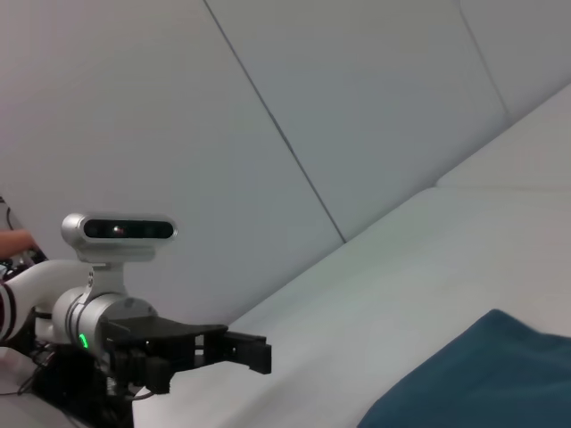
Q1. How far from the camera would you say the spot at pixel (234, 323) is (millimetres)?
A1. 913

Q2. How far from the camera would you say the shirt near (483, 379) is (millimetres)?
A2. 419

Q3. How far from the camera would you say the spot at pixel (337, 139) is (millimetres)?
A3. 950

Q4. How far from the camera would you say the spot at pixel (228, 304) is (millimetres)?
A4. 926

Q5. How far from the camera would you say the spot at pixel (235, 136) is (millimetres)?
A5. 900

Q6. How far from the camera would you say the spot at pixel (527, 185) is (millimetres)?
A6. 722

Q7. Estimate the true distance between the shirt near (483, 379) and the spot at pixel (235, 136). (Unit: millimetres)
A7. 596

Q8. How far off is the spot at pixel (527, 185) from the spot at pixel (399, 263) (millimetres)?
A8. 197

